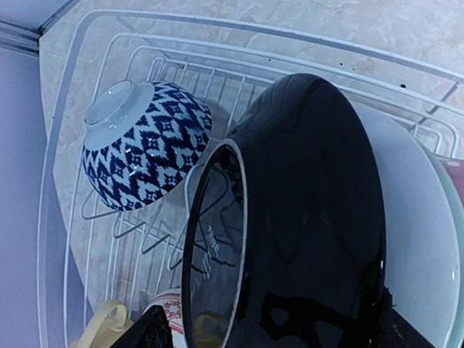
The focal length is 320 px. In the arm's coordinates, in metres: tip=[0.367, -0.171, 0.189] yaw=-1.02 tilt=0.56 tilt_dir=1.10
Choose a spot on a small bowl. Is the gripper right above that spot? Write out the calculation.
Small bowl: pixel (148, 128)
Going straight down, the gripper lands at: (266, 320)
Offset right in the image ≈ -0.103 m
Offset up in the image ≈ 0.079 m
Image right, in the arm's axes = (cos(yaw), sin(yaw)) = (cos(-1.02), sin(-1.02)) = (0.523, -0.852)
Image up, in the arm's axes = (-sin(yaw), cos(yaw)) = (0.852, 0.523)
Move = offset right · image right + offset up · image up = -0.103 · (0.523, -0.852) + 0.079 · (0.852, 0.523) = (0.013, 0.129) m
Goal = tip + move = (0.367, -0.171) + (0.013, 0.129) = (0.380, -0.042) m
Distance to move = √(0.013² + 0.129²) = 0.130 m
Lined up (within 0.02 m)? 0.130 ≥ 0.02, so no
